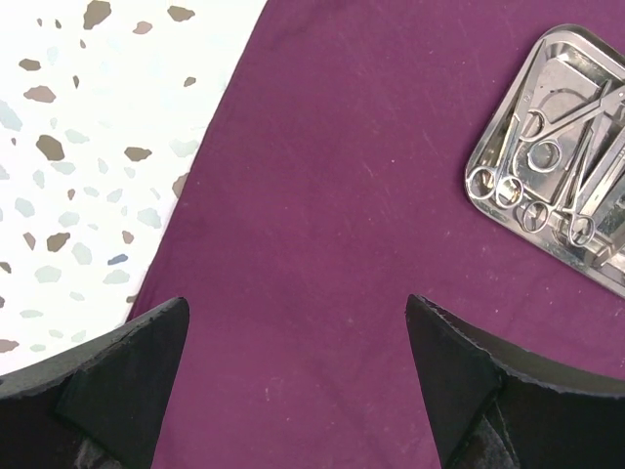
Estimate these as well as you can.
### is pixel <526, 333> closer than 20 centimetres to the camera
no

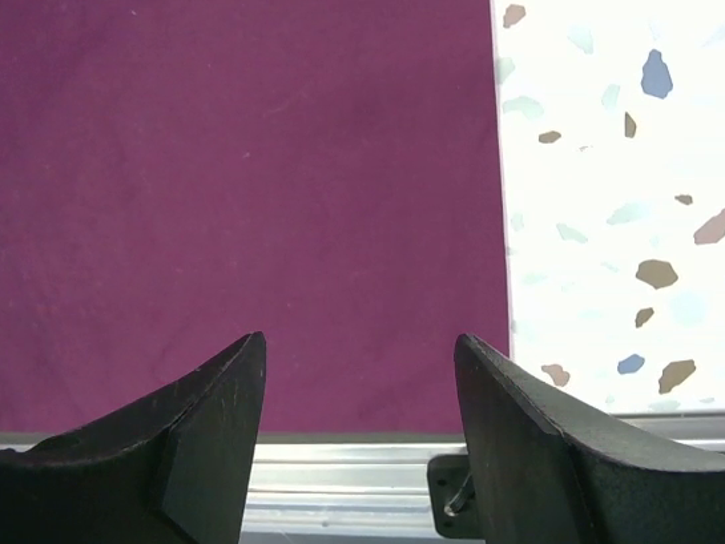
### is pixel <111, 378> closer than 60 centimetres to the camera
yes

